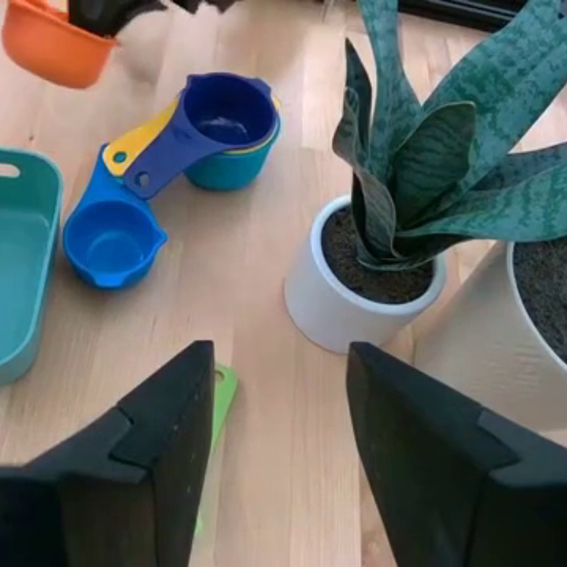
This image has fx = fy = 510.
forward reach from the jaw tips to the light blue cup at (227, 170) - 0.31 meters
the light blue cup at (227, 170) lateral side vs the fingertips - Left
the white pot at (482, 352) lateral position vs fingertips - 0.14 meters to the right
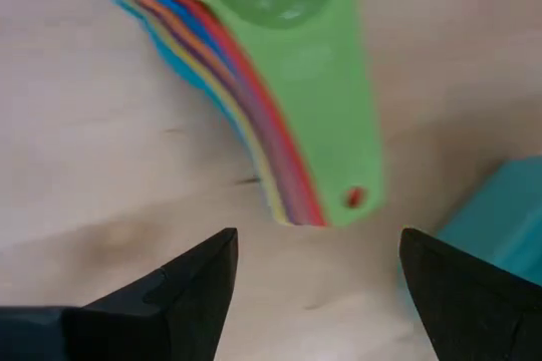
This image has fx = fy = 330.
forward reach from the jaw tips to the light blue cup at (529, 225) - 0.07 meters
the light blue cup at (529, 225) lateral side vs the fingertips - Right
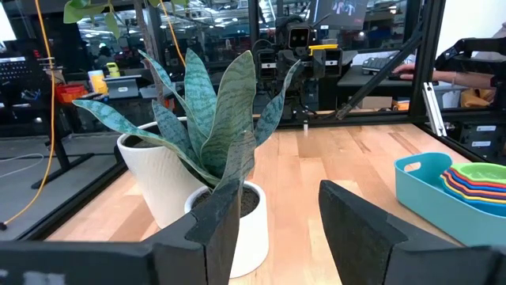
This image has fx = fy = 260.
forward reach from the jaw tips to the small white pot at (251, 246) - 0.13 meters
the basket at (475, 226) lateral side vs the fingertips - Right
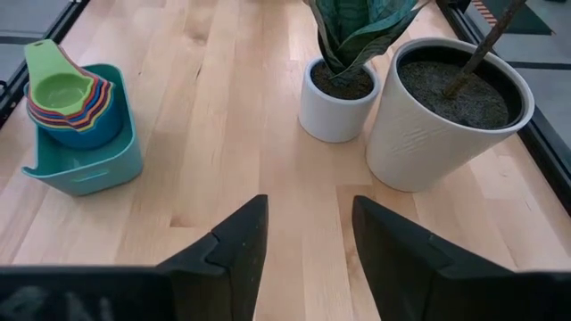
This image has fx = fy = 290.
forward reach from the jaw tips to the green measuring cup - 0.22 meters
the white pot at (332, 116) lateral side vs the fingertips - Right
